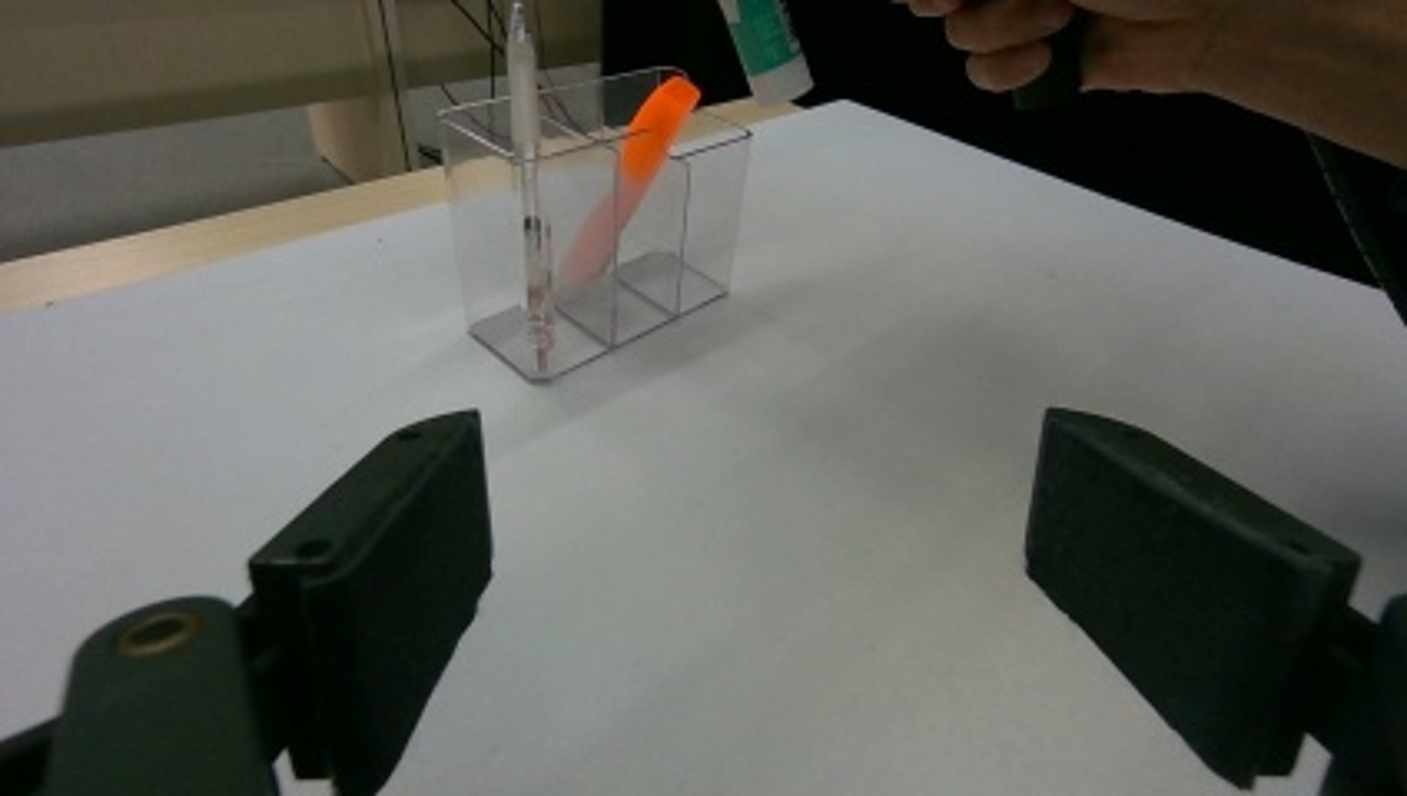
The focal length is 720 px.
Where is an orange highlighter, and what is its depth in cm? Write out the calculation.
Pixel: (665, 107)
Opposite edges: (569, 286), (683, 76)
Size in the image = sqrt((683 - 569)**2 + (286 - 76)**2) = 239 px
Real size ~ 9.6 cm
Distance from the camera = focal length * real size / size in the image = 720 * 9.6 / 239 = 28.9 cm
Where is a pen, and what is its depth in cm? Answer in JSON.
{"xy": [525, 121], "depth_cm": 28.8}
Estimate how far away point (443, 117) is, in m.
0.278
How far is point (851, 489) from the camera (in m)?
0.279
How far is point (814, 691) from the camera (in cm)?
21.2
